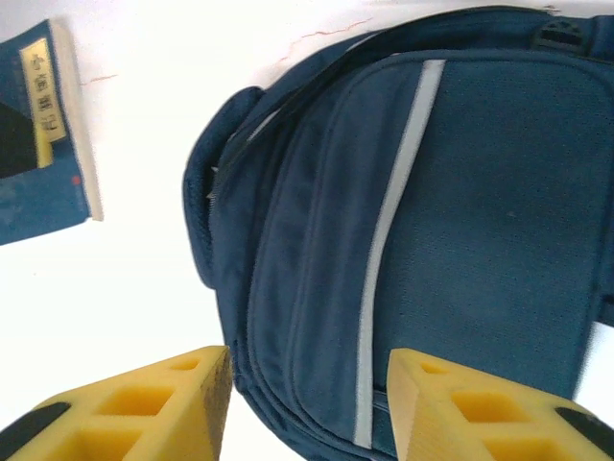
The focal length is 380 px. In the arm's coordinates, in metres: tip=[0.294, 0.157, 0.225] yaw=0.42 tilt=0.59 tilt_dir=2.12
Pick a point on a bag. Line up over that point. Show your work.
Bag: pixel (410, 194)
Going straight down, the gripper lands at: (328, 312)
Gap right in the picture ~ 0.047 m
Gap up in the picture ~ 0.068 m
Picture right, in the arm's axes = (cos(yaw), sin(yaw)) = (cos(0.42), sin(0.42)) = (0.913, 0.408)
Picture up, in the arm's axes = (-sin(yaw), cos(yaw)) = (-0.408, 0.913)
Move = gap right * picture right + gap up * picture up = 0.047 * (0.913, 0.408) + 0.068 * (-0.408, 0.913) = (0.015, 0.081) m
Goal = tip + move = (0.294, 0.157) + (0.015, 0.081) = (0.309, 0.238) m
Length of the move = sqrt(0.015**2 + 0.081**2) = 0.082 m
Lined up before moving (within 0.02 m)? 0.082 >= 0.02, so no
